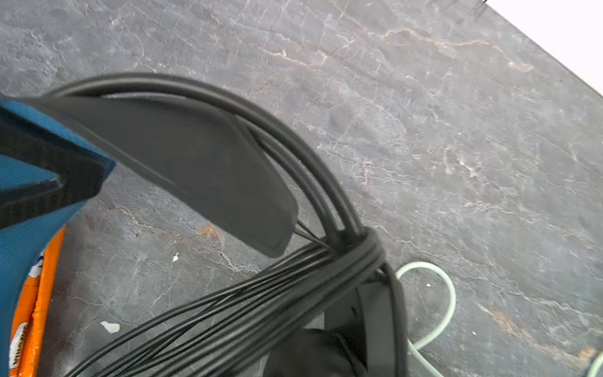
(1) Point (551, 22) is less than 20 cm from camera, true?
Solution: No.
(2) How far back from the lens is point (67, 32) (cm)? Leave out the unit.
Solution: 25.3
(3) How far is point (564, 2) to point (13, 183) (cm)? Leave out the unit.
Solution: 56.9
